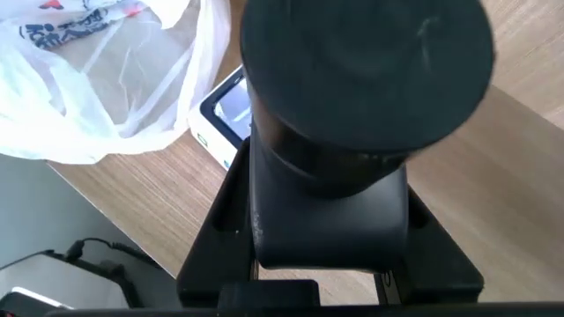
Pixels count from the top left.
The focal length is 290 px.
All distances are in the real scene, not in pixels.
So how far is the point at x=88, y=296 from the point at x=437, y=193?
approx. 849 mm
How far does the camera sit from the point at x=177, y=138?
approx. 352 mm
Verify: the point at x=88, y=296 has smaller depth from the camera than the point at x=36, y=62. Yes or no?
no
Is the point at x=370, y=199 more than 100 mm from where the picture was taken? Yes or no?
no
From where this photo was taken, how far away is the point at x=437, y=193?
approx. 368 mm
What's the range from the camera to the point at x=530, y=288?
approx. 348 mm
How far off is the point at x=523, y=163 from whoever took this picture?
approx. 389 mm
